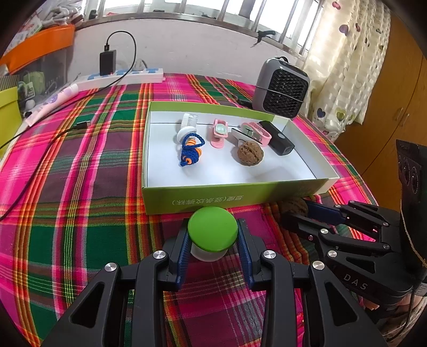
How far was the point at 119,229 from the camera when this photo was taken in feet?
0.37

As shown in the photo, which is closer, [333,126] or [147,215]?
[147,215]

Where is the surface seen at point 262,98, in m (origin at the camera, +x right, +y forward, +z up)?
(0.098, 0.288, 0.166)

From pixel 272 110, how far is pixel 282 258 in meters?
0.31

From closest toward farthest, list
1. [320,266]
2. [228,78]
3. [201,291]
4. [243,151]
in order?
1. [320,266]
2. [201,291]
3. [243,151]
4. [228,78]

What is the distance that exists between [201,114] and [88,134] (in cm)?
16.5

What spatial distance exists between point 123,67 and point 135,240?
0.57 m

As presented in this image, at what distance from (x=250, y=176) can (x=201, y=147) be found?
6.9cm

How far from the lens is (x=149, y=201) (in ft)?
0.36

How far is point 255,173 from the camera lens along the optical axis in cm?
19.3

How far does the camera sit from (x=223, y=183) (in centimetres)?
17.1

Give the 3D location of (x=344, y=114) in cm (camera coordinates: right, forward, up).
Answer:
(69.8, 61.4, 35.5)

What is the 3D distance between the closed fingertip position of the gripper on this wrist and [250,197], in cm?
4.1

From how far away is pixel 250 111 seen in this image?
0.24 metres

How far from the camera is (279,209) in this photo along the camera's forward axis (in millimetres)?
160

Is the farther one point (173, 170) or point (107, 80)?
point (107, 80)

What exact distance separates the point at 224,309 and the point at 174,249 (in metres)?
0.06

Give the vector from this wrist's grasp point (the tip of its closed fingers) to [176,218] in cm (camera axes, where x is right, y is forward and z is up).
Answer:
(-3.1, 0.2, 0.4)

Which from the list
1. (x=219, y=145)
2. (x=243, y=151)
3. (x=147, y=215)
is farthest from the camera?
(x=219, y=145)

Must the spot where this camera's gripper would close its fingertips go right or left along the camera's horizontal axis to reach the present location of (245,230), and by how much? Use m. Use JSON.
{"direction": "right", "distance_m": 0.021}

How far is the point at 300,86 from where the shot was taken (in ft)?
0.87

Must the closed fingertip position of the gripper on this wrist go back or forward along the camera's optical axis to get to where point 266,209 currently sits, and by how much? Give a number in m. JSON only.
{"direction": "forward", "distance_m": 0.030}

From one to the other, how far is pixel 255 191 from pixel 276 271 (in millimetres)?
81

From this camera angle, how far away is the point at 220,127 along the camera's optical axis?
0.652 ft

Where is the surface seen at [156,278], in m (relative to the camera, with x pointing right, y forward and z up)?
(-0.025, 0.061, -0.043)

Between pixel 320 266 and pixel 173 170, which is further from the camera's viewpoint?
pixel 173 170

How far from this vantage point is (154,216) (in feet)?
0.42
